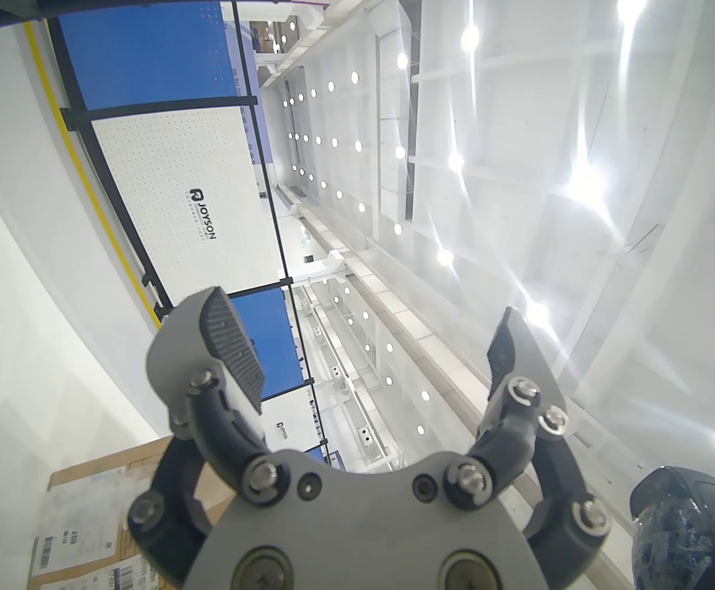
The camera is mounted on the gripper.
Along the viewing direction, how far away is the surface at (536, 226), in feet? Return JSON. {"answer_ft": 13}
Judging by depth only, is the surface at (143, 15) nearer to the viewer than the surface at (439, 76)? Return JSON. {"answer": true}
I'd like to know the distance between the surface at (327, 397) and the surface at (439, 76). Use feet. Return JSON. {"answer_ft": 23}
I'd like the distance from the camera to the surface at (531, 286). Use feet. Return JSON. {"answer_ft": 14}
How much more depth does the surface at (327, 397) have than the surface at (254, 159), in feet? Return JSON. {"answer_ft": 16}
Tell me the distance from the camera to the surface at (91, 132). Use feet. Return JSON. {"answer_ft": 5}
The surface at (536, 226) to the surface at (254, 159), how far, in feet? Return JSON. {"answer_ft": 13}
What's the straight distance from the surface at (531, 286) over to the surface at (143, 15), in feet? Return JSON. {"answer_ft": 17}
